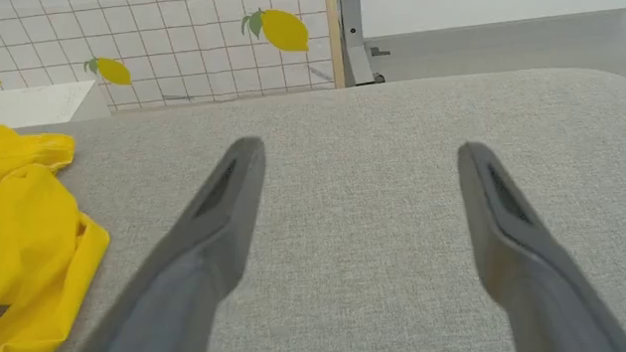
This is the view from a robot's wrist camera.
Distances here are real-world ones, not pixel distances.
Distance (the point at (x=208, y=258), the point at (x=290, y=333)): 18.1 centimeters
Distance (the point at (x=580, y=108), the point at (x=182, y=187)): 32.2 centimeters
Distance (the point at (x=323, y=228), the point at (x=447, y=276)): 7.7 centimeters
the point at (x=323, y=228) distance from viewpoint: 30.0 centimeters
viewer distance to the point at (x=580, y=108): 39.0 centimeters
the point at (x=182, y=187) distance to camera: 34.4 centimeters
